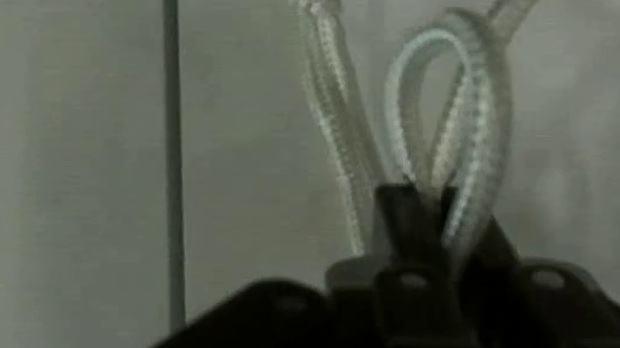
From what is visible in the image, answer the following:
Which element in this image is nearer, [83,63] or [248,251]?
[248,251]

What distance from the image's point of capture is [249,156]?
307 millimetres

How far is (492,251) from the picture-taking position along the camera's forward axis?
14.4cm

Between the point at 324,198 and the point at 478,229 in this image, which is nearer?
the point at 478,229

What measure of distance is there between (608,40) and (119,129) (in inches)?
7.14

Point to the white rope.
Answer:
(485, 128)

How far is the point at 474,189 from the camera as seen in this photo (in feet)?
0.500

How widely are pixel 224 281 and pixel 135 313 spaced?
35 millimetres

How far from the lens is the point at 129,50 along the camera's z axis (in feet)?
1.158

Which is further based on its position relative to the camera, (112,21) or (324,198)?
(112,21)

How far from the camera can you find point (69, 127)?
1.145ft

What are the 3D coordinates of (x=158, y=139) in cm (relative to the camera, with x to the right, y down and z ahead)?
(-5.8, -1.3, 32.7)

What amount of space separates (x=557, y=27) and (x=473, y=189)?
5.70 inches

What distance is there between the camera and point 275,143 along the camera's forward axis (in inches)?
11.97

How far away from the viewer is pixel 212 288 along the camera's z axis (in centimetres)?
29.1

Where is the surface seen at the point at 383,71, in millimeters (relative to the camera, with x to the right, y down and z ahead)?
(25, -35, 296)

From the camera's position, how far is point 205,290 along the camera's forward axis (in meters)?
0.292

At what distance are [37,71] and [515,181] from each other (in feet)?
0.702
